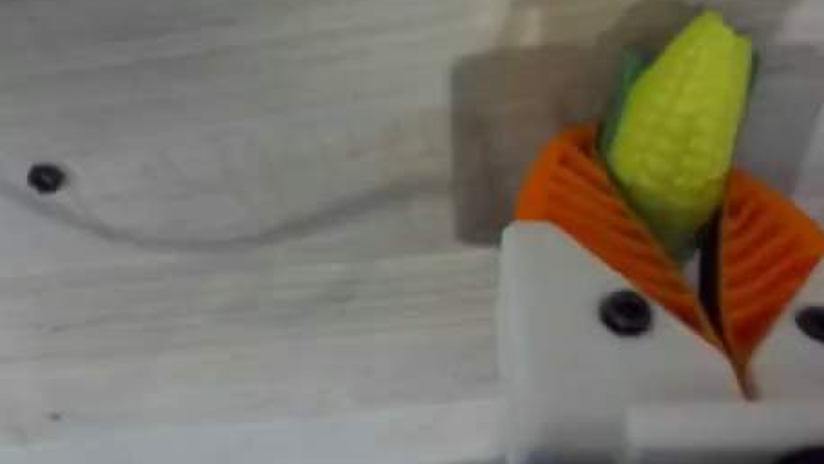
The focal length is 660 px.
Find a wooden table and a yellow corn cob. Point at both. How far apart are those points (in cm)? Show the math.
Wooden table: pixel (239, 60), depth: about 18.0 cm
Yellow corn cob: pixel (685, 127), depth: about 17.3 cm
Difference in the image plane: about 12.1 cm
Depth difference = 18.0 - 17.3 = 0.7 cm
Straight-line distance = sqrt(difference in the image plane^2 + depth difference^2) = sqrt(12.1^2 + 0.7^2) = 12.1 cm
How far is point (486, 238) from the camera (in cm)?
21.4
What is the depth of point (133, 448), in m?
0.255
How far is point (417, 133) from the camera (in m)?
0.193
